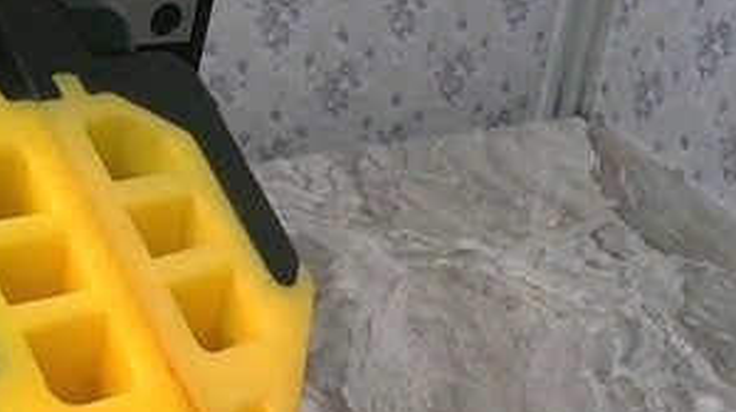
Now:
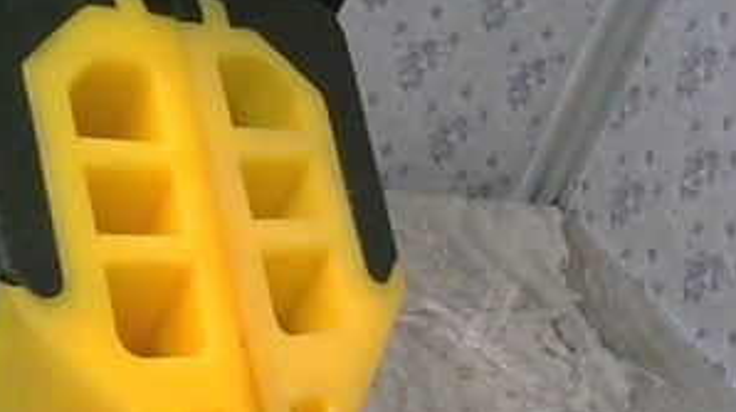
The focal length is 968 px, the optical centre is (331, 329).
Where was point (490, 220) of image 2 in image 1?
[513, 146]
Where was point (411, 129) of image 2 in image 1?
[416, 74]
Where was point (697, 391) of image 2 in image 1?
out of view
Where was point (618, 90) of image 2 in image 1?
out of view
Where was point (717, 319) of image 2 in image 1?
out of view
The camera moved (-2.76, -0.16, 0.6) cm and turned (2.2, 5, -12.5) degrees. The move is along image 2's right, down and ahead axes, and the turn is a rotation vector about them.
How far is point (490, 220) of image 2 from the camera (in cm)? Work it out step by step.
Match in image 1: (513, 146)
Lens distortion: small
Corrected for the turn = (513, 146) rotated by (-2.2, -5, 12.5) degrees = (457, 220)
Shift in x = 457 − 490 = -33 px
Pixels from centre = 457 − 331 = 126 px
Depth = (focal length × move right − pixels from centre × move ahead) ÷ shift = (968 × (-2.76) − 126 × 0.6) ÷ (-33) = (-2671.68 − 75.6) ÷ (-33) = -2747.28 ÷ (-33) = 83.3 cm
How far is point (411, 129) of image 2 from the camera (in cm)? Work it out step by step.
Match in image 1: (416, 74)
Lens distortion: small
Corrected for the turn = (416, 74) rotated by (-2.2, -5, 12.5) degrees = (380, 129)
Shift in x = 380 − 411 = -31 px
Pixels from centre = 380 − 331 = 49 px
Depth = (focal length × move right − pixels from centre × move ahead) ÷ shift = (968 × (-2.76) − 49 × 0.6) ÷ (-31) = (-2671.68 − 29.4) ÷ (-31) = -2701.08 ÷ (-31) = 87.1 cm
